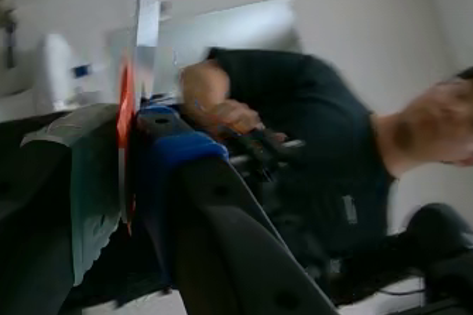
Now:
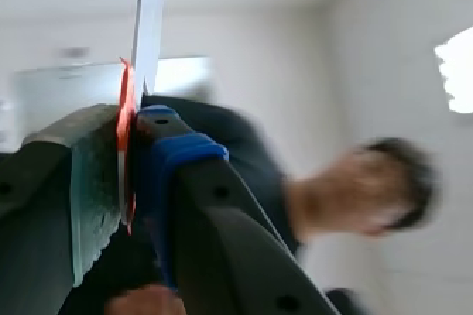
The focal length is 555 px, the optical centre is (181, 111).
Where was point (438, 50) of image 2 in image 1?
out of view
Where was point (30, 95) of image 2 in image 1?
[120, 53]
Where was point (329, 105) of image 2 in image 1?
[425, 32]
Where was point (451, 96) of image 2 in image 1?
out of view
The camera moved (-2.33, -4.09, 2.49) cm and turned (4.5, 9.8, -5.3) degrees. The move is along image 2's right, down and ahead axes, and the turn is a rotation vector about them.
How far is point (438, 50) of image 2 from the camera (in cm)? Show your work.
In image 1: out of view, so can't triangulate
Estimated depth ≈ 195.0 cm
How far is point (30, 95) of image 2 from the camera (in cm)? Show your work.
In image 1: (120, 53)
Lens distortion: small
Without the rotation = (120, 53) rotated by (-4.5, -9.8, 5.3) degrees = (26, 86)
Disparity in y = 86 - 95 = -9 px, too small to triangulate
Estimated depth ≈ 247.0 cm
